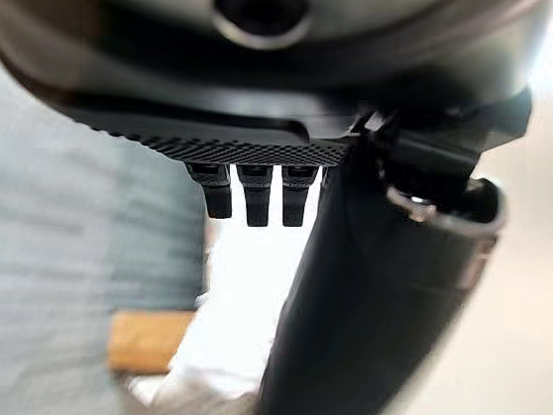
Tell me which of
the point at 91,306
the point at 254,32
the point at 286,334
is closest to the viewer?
the point at 254,32

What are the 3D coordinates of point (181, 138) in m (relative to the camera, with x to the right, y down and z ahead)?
(-0.023, -0.017, 0.076)

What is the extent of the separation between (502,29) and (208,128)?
0.176 ft

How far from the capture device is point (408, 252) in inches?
2.14

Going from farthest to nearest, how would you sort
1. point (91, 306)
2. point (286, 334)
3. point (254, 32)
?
point (91, 306) > point (286, 334) > point (254, 32)

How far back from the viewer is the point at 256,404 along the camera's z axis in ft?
0.294

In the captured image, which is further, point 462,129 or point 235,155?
point 235,155

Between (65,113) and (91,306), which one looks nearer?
(65,113)

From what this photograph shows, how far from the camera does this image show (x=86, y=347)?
30.97 inches

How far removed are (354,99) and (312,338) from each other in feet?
0.175

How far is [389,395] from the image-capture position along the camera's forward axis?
2.73 inches

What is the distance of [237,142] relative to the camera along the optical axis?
75mm

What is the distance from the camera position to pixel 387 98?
0.056 m

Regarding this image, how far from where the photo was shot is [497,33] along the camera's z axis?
44 mm

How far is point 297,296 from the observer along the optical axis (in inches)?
2.86

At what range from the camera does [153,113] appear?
62mm

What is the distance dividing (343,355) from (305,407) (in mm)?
22

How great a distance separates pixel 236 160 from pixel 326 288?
0.164 feet

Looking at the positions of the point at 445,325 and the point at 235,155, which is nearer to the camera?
the point at 445,325

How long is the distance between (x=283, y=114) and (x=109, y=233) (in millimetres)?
946

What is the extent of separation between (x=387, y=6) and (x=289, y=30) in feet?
0.046

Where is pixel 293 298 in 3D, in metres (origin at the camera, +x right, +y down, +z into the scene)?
(0.004, 0.023, 0.075)

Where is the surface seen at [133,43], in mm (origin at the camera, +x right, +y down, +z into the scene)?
(-22, -26, 49)
